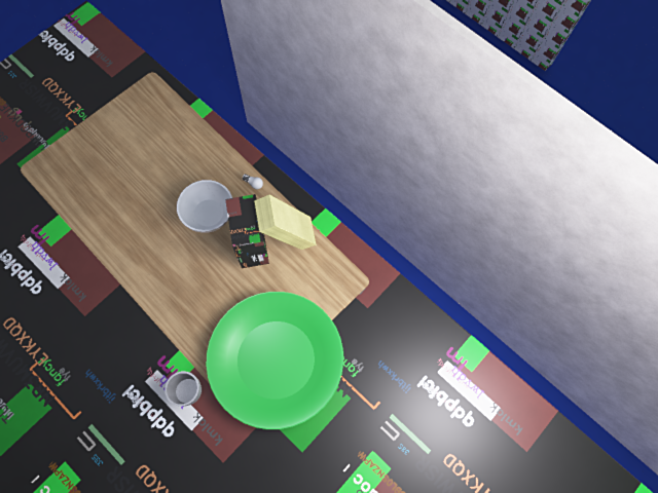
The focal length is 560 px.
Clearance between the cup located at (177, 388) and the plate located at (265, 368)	15 mm
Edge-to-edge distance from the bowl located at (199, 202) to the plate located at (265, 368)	138 mm
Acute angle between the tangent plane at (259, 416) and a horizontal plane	27 deg
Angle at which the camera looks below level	71 deg
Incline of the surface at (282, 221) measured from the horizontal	62 deg
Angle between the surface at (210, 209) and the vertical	90 deg
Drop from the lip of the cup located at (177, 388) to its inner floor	44 mm
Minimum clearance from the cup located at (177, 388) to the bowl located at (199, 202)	248 mm
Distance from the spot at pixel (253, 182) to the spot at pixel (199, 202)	109 mm
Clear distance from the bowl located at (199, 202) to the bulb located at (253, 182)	44 mm
